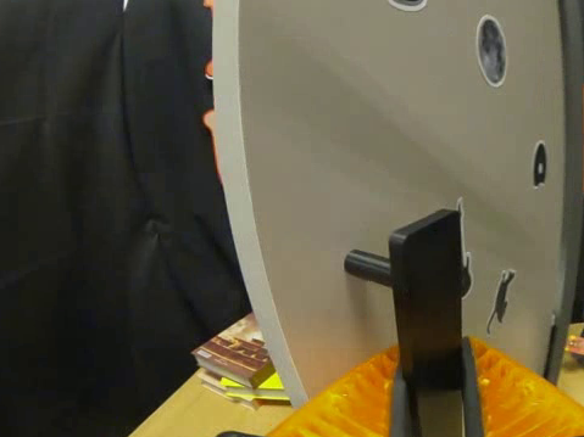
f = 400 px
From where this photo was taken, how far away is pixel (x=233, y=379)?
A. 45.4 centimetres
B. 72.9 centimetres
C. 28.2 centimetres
B
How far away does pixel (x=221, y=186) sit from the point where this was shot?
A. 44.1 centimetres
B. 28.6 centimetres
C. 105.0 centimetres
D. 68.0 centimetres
C
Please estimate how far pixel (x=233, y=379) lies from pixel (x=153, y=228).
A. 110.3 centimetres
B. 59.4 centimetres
B
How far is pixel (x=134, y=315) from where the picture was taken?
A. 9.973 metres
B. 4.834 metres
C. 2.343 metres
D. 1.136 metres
D
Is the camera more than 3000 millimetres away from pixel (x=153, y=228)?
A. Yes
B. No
B
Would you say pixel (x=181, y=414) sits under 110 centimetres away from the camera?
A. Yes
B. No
A
